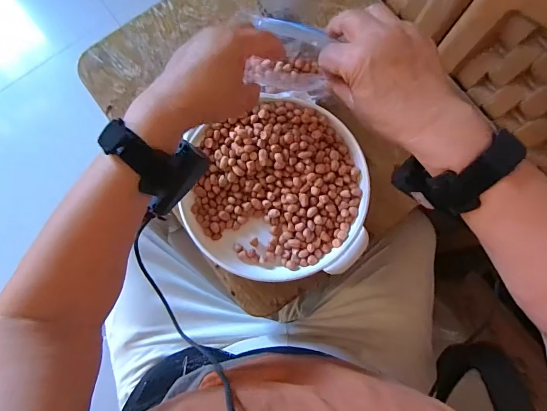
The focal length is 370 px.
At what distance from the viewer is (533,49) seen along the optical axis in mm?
424

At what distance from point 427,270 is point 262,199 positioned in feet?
0.938

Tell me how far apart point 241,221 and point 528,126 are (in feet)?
1.214

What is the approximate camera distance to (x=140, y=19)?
52.1cm

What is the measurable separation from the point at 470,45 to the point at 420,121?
0.256 meters

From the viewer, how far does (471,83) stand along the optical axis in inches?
20.09

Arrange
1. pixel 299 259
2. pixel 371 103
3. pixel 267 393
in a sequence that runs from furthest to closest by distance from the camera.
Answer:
1. pixel 299 259
2. pixel 371 103
3. pixel 267 393

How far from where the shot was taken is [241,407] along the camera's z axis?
25.1 centimetres

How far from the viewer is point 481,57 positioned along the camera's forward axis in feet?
1.565

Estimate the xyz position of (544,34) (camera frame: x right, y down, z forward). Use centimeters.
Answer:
(27.0, -17.0, 40.5)

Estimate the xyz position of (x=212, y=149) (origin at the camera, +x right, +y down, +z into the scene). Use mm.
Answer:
(-76, -68, 450)

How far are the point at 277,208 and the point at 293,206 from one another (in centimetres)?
2.0

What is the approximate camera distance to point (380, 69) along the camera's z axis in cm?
29.7

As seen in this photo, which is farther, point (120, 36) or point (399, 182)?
point (120, 36)

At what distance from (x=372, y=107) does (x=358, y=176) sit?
15.8 cm

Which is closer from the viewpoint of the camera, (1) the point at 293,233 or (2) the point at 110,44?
(1) the point at 293,233

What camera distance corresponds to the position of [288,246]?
1.456 feet

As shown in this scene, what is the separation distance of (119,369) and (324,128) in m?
0.413

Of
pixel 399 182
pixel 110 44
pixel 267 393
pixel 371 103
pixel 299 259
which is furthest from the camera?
pixel 110 44

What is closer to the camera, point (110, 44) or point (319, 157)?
point (319, 157)

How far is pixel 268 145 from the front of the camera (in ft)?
1.449

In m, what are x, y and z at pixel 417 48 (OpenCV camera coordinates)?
(0.112, -0.122, 0.308)

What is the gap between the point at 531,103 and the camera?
464mm
